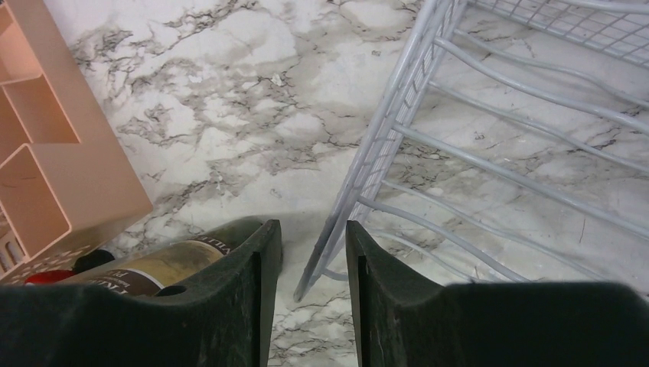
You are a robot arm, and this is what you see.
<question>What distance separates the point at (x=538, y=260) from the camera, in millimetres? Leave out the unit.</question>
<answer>258</answer>
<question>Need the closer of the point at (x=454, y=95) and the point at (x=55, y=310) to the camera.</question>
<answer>point at (x=55, y=310)</answer>
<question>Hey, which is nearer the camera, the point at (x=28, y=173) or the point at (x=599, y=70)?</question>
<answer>point at (x=599, y=70)</answer>
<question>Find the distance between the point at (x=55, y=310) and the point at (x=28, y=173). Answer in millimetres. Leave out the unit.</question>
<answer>376</answer>
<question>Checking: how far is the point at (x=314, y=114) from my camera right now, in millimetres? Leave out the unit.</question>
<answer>293</answer>
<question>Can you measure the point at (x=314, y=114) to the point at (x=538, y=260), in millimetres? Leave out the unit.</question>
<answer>217</answer>
